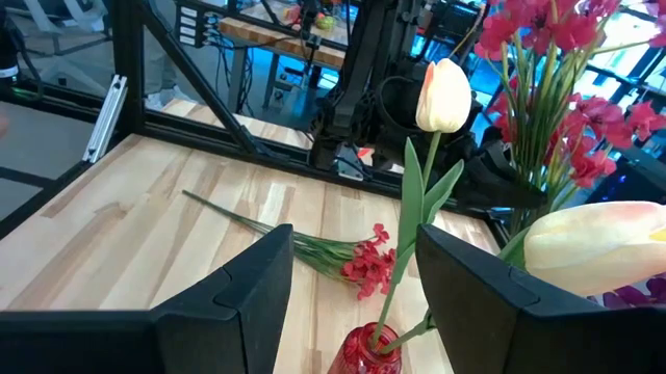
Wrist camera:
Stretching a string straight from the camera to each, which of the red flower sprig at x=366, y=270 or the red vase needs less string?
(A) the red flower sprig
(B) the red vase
B
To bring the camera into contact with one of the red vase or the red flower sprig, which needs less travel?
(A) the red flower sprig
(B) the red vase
B
